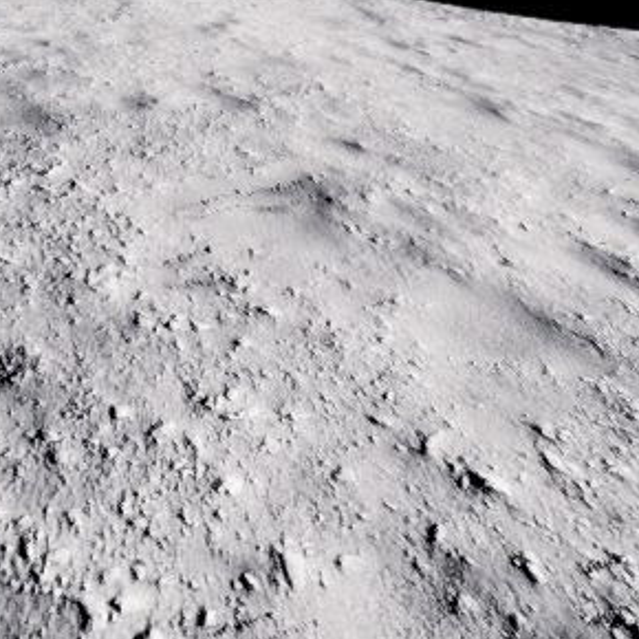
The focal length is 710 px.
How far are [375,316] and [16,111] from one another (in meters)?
3.72

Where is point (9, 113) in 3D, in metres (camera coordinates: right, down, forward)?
(-2.63, -1.75, 5.48)

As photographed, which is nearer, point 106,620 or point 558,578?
point 106,620

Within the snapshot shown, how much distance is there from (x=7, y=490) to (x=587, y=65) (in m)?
13.8

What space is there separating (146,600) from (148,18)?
9434 millimetres

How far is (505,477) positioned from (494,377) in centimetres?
68

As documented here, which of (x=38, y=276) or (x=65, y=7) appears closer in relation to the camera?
(x=38, y=276)

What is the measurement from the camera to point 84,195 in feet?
14.7

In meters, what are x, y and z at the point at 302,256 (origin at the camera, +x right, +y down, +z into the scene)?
(-0.12, -0.40, 4.38)

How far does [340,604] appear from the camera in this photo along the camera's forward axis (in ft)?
8.14

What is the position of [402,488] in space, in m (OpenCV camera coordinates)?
(0.28, 0.61, 2.96)

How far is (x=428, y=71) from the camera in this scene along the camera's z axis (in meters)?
10.0

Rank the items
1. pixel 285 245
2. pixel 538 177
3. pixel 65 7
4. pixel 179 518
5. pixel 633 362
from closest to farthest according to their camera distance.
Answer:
pixel 179 518 → pixel 633 362 → pixel 285 245 → pixel 538 177 → pixel 65 7

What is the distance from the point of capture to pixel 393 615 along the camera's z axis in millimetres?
2493

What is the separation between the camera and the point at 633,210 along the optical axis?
20.2 feet

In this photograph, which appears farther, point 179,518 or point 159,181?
point 159,181

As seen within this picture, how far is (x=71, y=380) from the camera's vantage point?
9.82 feet

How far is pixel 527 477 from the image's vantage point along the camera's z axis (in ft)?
10.5

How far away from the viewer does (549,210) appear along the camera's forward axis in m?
5.82

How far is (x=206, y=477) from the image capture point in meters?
2.75

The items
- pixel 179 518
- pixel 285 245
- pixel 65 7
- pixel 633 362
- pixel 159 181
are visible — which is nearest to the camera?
pixel 179 518

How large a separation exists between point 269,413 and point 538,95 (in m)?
8.08

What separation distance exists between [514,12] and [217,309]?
2166cm
